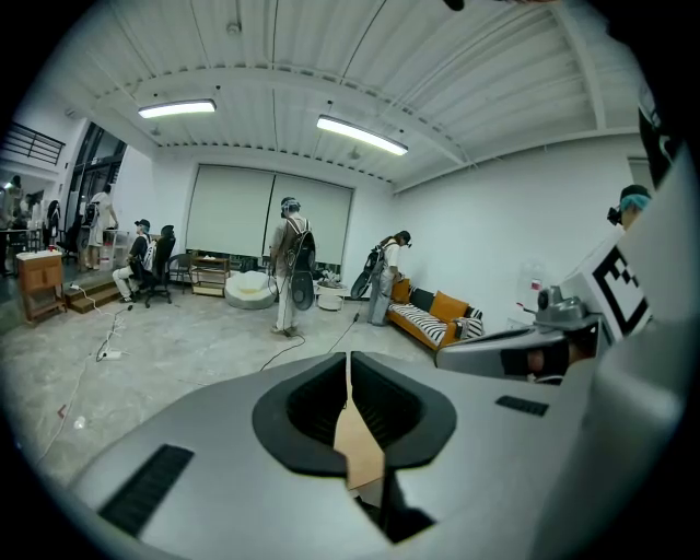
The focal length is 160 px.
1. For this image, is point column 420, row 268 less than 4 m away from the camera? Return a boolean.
true
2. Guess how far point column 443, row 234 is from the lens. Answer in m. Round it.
approx. 2.43 m
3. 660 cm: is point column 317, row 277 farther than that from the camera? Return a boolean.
false
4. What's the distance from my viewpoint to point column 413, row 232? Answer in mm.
approx. 3088 mm
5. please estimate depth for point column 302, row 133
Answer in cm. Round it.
approx. 211 cm
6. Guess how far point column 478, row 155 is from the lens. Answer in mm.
approx. 1592 mm
